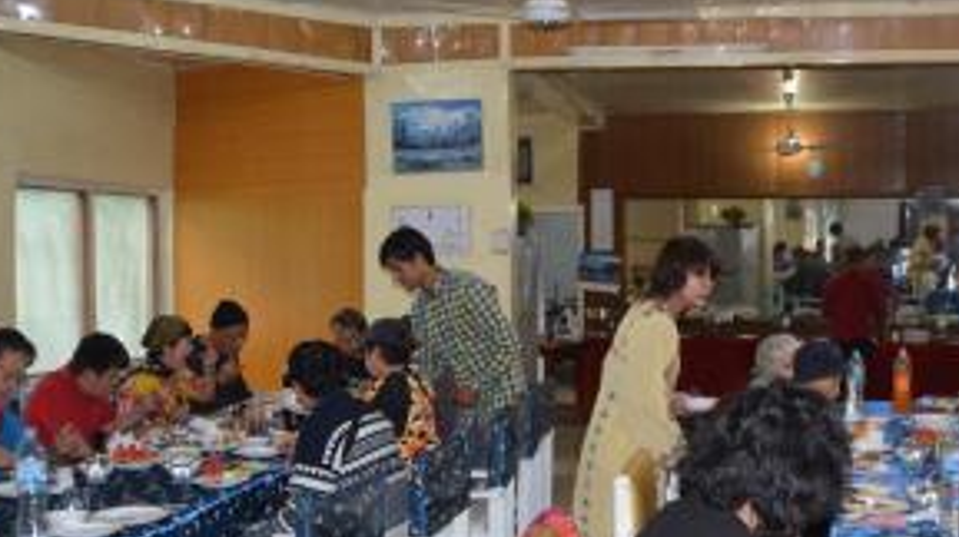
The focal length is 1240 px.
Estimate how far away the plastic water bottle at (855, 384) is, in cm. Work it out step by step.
Edge pixels: (857, 349), (853, 418)
Actual span: about 31.7 cm
Apparent span = sqrt((857 - 853)^2 + (418 - 349)^2) = 69 px
Distance = focal length * actual span / apparent span = 1240 * 31.7 / 69 = 569.7 cm
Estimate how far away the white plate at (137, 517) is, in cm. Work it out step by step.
Edge pixels: (96, 517), (169, 508)
Actual span: about 20.1 cm
Apparent span = sqrt((169 - 96)^2 + (517 - 508)^2) = 74 px
Distance = focal length * actual span / apparent span = 1240 * 20.1 / 74 = 336.8 cm
